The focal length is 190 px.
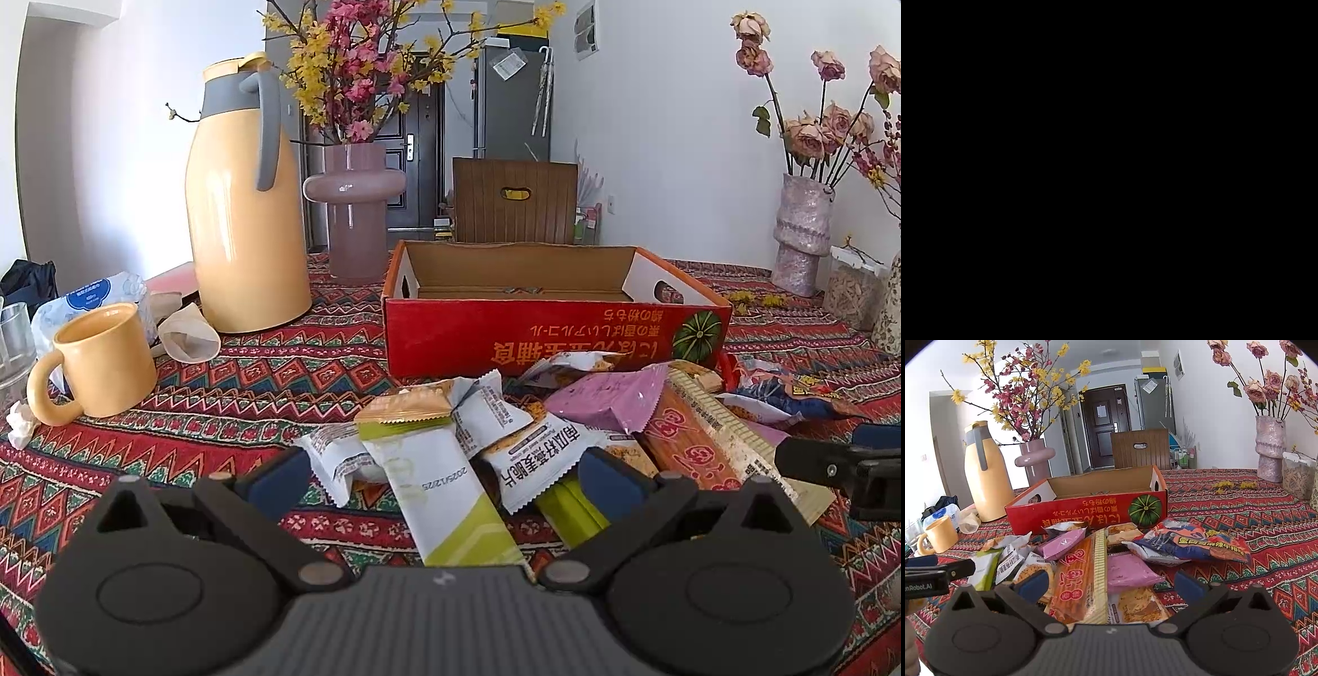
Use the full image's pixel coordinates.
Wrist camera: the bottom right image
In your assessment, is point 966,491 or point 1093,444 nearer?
point 966,491

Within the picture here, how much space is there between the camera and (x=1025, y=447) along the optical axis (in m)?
0.559

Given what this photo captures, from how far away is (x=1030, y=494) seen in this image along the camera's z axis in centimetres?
45.8

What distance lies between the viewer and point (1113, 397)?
153.67 inches

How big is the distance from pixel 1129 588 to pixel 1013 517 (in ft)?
0.961

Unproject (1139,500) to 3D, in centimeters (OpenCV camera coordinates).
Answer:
(4.6, -4.4, 31.9)

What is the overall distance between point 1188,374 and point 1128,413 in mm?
2956

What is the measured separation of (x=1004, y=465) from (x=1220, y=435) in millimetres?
1428

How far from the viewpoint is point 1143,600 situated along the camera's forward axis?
0.181m

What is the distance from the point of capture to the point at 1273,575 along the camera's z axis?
18.2 cm

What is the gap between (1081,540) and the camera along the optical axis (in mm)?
271

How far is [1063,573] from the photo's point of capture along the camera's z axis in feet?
0.732

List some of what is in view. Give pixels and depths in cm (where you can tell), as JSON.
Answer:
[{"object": "blue chip bag", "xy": [1196, 544], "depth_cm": 21.1}, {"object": "clear jar", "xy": [1297, 479]}, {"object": "pink packet", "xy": [1126, 570], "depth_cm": 21.1}, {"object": "open red cardboard box", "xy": [1086, 508], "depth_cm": 33.5}, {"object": "long orange biscuit pack", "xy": [1080, 577], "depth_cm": 21.1}]

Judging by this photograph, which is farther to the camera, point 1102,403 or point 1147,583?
point 1102,403

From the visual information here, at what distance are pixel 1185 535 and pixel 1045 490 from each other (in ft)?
1.388

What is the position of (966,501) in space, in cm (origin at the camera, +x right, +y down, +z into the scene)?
(-315.8, -54.0, 324.2)

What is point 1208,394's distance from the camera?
3.772 ft

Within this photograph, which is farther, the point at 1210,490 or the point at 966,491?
the point at 966,491
